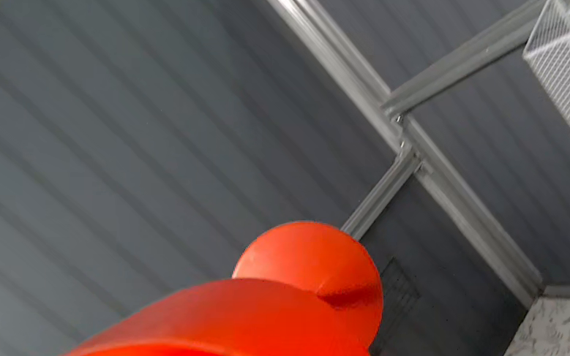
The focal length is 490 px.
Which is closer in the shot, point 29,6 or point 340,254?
point 340,254

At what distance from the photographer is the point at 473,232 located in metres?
0.919

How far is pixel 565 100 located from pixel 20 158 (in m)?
0.683

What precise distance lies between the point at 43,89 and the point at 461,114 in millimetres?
601

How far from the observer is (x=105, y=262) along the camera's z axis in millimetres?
754

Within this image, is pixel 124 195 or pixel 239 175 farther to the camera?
pixel 239 175

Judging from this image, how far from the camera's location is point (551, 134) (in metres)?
0.656

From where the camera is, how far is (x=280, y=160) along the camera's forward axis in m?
0.847

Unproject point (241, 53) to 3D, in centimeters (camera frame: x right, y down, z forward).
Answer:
(-6.1, -18.6, 85.9)

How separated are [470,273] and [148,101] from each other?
0.632m

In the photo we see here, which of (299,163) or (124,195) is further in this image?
(299,163)

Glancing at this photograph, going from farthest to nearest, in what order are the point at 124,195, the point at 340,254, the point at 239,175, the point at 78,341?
the point at 239,175, the point at 124,195, the point at 78,341, the point at 340,254

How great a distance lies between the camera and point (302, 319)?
0.102 meters

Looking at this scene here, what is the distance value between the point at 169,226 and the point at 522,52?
550 millimetres

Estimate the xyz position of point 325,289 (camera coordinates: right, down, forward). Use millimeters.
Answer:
(20, 49, 227)

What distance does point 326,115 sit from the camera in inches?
34.78

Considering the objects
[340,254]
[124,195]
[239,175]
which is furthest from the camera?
[239,175]

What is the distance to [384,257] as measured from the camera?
0.868 m

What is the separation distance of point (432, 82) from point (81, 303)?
58.3 centimetres

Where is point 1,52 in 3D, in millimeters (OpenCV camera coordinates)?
(-357, -149, 765)

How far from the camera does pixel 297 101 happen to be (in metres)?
0.873

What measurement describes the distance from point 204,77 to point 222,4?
0.122 metres

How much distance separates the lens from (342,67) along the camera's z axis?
0.885 m
